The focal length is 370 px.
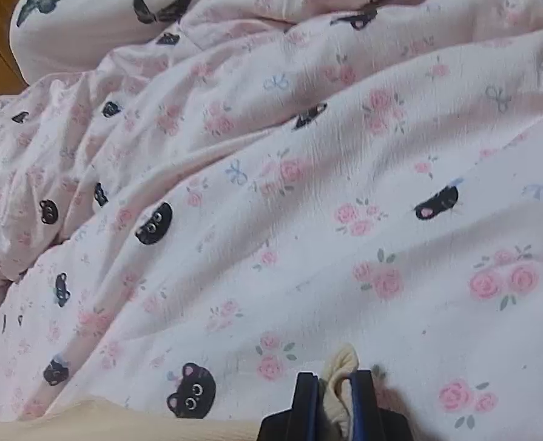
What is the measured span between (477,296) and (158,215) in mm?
216

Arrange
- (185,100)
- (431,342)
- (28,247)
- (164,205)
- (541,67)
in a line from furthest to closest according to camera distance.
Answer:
(28,247)
(185,100)
(164,205)
(541,67)
(431,342)

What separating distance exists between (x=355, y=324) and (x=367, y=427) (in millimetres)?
71

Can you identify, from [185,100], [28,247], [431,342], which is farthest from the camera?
[28,247]

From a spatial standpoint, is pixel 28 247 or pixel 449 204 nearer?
pixel 449 204

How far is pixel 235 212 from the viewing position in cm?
22.4

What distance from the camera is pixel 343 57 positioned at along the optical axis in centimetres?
22.4

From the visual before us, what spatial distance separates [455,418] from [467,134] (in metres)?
0.151

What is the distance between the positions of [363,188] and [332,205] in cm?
2.0

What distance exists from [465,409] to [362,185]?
0.130 metres

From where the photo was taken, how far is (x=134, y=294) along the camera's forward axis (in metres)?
0.248

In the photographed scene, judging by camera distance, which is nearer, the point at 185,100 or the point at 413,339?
the point at 413,339

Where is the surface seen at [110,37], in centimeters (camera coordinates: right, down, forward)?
(-31.6, -36.0, 61.2)

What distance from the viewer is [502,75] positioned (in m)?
0.184

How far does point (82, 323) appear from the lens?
258 millimetres

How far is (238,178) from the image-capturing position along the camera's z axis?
24.2 centimetres

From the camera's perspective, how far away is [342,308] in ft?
0.509

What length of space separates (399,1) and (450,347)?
276mm

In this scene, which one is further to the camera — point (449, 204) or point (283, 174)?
point (283, 174)

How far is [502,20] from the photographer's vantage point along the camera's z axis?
201 mm

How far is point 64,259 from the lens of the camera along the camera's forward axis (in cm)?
35.5

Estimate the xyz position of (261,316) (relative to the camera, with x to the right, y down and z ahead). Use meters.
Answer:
(-0.005, 0.046, 0.178)

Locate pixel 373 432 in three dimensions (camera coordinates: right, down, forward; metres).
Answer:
(0.023, 0.050, 0.077)
